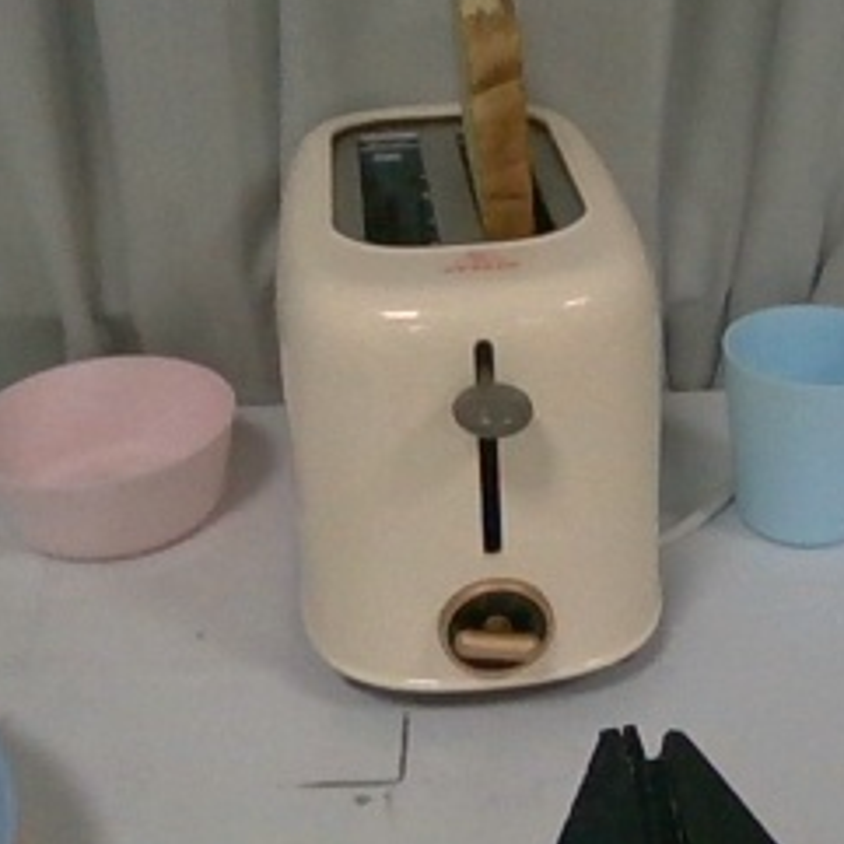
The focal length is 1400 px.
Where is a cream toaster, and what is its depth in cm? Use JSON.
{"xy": [467, 376], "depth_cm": 44.2}
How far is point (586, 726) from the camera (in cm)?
49.8
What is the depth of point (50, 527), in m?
0.59
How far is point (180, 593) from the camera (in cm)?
58.0
